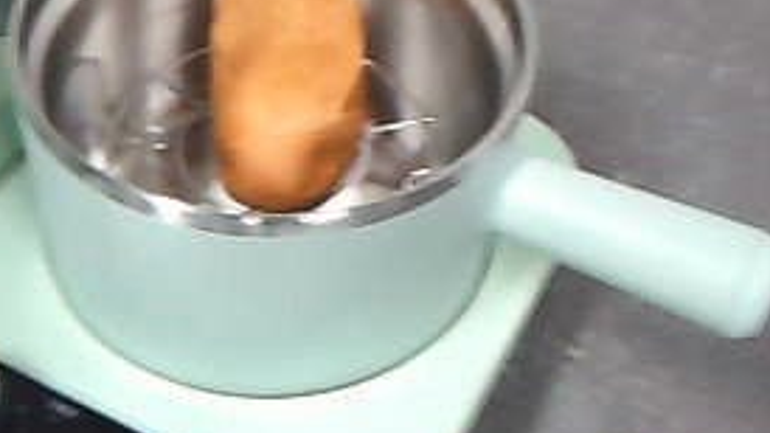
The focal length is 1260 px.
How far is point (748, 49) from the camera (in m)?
0.592
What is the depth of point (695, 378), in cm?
46.9
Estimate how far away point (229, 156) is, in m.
0.384
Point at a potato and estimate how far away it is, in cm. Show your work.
Position in the image: (288, 71)
Opposite edges: (208, 81), (365, 74)
Size in pixels = √((365 − 208)² + (81 − 74)²) = 157 px
Actual size ≈ 4.8 cm
Depth = focal length × actual size ÷ size in pixels = 1260 × 4.8 ÷ 157 = 38.5 cm
